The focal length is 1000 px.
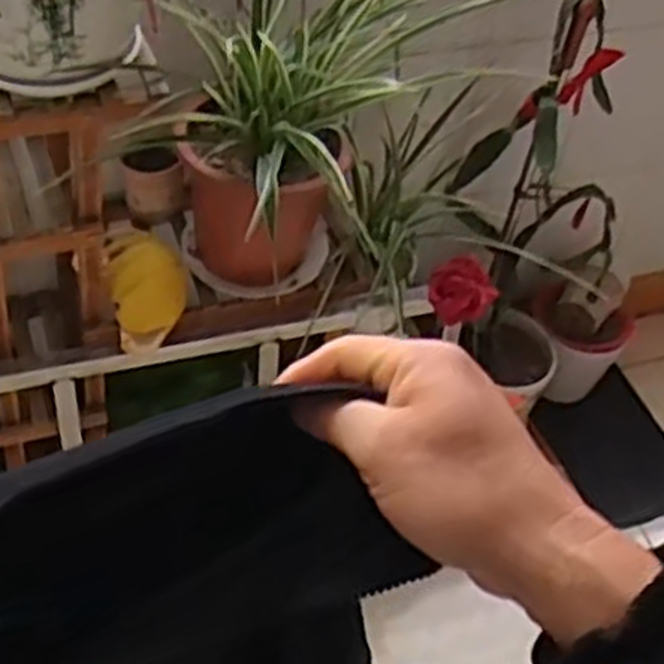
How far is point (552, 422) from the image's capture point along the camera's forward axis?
209.1 centimetres

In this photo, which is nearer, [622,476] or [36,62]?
[36,62]

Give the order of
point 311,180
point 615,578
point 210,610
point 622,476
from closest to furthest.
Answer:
point 615,578 < point 210,610 < point 311,180 < point 622,476

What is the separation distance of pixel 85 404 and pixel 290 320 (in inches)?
12.67

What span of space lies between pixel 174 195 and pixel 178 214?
0.100 ft

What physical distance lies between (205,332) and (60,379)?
0.207 metres

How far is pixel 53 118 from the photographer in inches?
41.51

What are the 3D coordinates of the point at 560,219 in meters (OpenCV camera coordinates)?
(0.387, -0.192, 1.711)

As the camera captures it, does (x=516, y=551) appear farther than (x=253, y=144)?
No

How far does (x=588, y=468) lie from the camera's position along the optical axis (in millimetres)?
2092

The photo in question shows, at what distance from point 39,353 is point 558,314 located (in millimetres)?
943

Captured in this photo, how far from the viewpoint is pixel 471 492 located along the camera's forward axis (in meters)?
0.348

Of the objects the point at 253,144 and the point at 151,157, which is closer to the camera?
the point at 253,144

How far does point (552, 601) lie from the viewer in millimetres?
341

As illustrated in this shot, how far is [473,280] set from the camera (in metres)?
1.419

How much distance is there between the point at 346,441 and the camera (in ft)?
1.230

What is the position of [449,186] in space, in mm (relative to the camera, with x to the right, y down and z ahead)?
(191, -238, 1630)

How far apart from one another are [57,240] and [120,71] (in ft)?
0.746

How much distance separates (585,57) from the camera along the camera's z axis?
143.8 cm

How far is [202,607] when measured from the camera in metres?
0.423

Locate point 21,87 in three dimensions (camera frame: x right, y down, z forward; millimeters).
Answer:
(-326, -257, 1027)

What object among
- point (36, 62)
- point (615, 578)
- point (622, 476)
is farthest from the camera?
point (622, 476)

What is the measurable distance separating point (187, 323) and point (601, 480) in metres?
1.077
